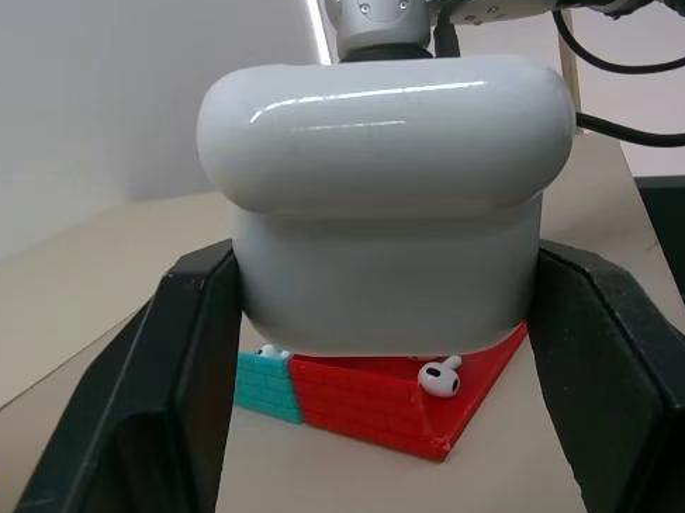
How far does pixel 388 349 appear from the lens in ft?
0.310

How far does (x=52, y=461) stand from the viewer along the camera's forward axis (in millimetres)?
59

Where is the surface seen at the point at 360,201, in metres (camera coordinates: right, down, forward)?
(0.003, -0.008, 0.077)

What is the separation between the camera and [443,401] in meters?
0.237

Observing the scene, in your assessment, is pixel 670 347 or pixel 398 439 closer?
pixel 670 347

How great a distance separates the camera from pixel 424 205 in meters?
0.078

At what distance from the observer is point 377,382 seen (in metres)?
0.218

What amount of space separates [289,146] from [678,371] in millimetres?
53

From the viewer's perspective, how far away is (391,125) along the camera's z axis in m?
0.072

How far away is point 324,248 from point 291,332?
17 mm

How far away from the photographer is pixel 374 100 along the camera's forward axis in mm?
73

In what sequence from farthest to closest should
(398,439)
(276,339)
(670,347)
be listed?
1. (398,439)
2. (276,339)
3. (670,347)

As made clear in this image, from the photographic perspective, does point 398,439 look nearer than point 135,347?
No

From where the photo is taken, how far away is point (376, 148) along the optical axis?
2.86 inches

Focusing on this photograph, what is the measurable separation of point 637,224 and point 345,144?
1.146ft

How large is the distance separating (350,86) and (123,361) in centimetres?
4.6

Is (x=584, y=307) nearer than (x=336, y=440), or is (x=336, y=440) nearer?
(x=584, y=307)

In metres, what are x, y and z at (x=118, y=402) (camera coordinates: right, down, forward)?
(-0.025, 0.016, 0.062)

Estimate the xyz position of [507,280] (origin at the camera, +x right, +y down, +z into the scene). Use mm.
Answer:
(26, 4, 87)

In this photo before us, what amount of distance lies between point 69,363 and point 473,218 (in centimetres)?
36.0

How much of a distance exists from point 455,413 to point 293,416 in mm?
73

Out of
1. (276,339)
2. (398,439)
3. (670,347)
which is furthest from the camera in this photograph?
(398,439)

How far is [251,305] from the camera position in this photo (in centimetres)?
9.3
